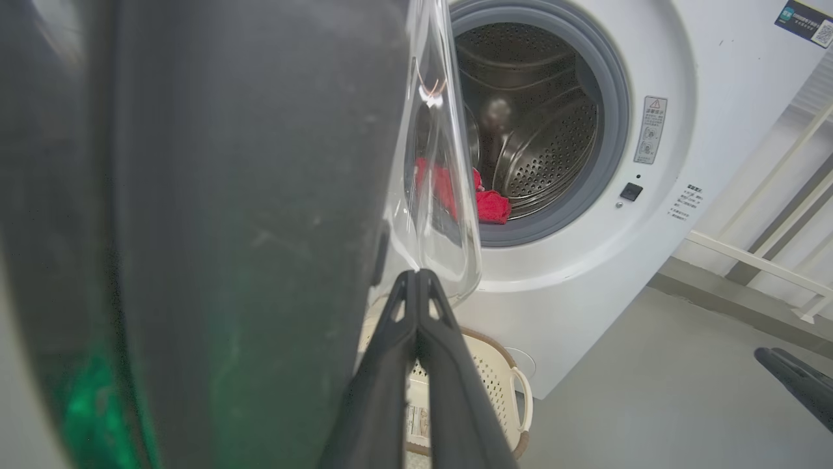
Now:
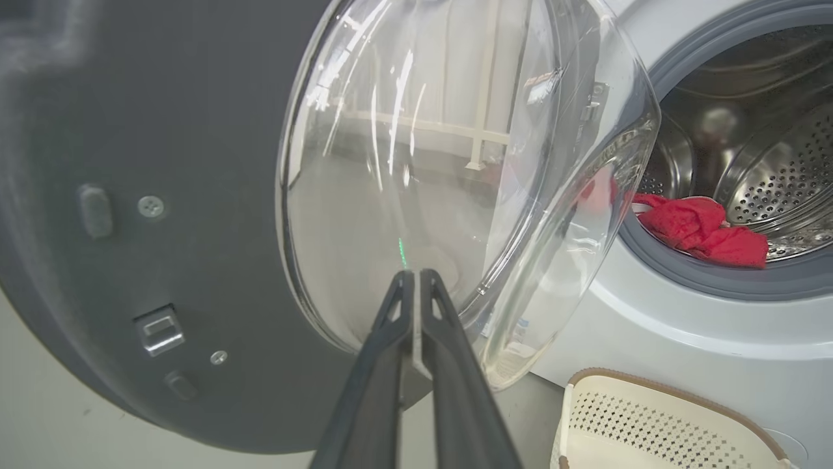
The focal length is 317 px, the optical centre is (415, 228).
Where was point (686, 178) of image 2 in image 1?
[475, 157]
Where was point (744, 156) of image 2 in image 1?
[514, 141]
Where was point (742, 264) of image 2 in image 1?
[492, 220]
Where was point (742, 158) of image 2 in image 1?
[512, 142]
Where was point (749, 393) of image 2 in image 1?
[496, 320]
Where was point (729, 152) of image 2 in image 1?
[505, 137]
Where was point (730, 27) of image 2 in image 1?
[466, 19]
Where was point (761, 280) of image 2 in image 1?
[498, 230]
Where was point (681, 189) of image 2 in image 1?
[473, 166]
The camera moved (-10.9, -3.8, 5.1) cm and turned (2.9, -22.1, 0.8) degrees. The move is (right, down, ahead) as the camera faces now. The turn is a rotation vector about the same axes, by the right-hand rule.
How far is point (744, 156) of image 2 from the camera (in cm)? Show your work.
Same point in image 1: (514, 141)
Lens distortion: too large to triangulate
Depth by eye ≈ 52.2 cm
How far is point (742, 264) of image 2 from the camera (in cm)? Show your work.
Same point in image 1: (492, 220)
Lens distortion: too large to triangulate
Depth by eye ≈ 39.4 cm
